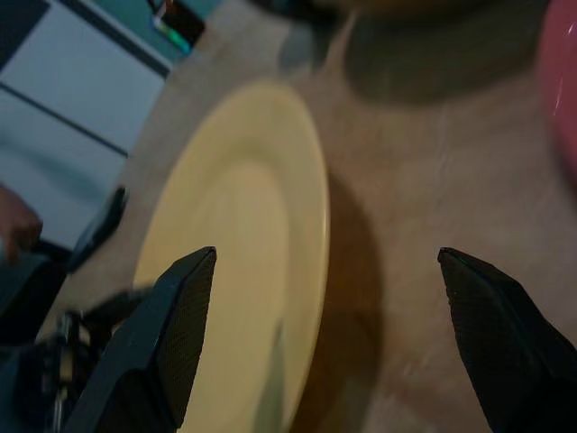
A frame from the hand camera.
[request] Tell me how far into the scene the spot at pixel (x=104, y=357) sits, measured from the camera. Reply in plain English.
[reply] Measured from the camera, the spot at pixel (x=104, y=357) is 6.5 cm away.
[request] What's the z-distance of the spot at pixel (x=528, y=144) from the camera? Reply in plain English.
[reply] The z-distance from the camera to the spot at pixel (x=528, y=144) is 11.6 cm.
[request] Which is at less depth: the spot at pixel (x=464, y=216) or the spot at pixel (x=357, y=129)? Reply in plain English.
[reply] Of the spot at pixel (x=464, y=216) and the spot at pixel (x=357, y=129), the lower depth value goes to the spot at pixel (x=464, y=216).
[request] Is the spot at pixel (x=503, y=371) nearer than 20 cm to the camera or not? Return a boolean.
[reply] true
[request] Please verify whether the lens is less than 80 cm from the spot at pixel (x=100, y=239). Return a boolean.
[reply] true
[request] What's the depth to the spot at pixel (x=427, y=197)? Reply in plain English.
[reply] The camera sees the spot at pixel (x=427, y=197) at a depth of 13.6 cm.
